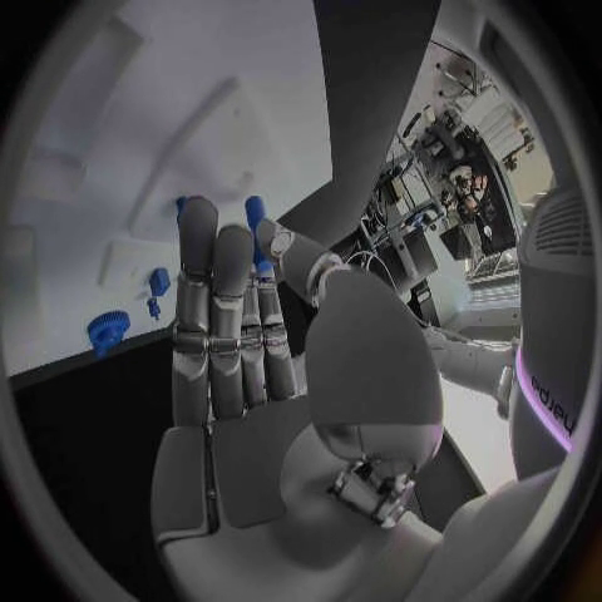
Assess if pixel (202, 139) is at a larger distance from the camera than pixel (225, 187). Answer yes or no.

no

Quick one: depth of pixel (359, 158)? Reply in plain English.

6.9 inches.

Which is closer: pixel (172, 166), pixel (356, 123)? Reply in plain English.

Looks like pixel (172, 166).

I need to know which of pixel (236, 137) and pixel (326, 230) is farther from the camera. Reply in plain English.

Pixel (326, 230) is deeper.

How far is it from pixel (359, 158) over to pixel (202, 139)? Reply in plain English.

Straight line: 7.2 inches.

